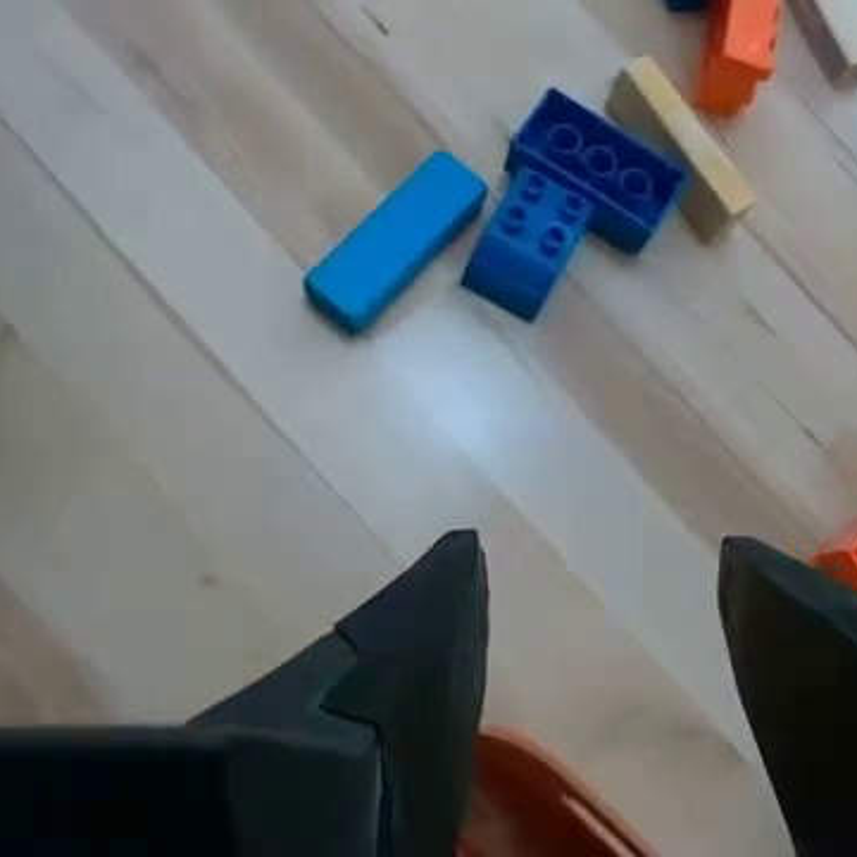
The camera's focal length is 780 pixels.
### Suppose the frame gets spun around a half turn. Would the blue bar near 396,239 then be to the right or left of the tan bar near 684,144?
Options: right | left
right

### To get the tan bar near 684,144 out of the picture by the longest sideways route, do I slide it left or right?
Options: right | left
left

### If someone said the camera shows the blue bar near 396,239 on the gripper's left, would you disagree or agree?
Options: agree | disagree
agree

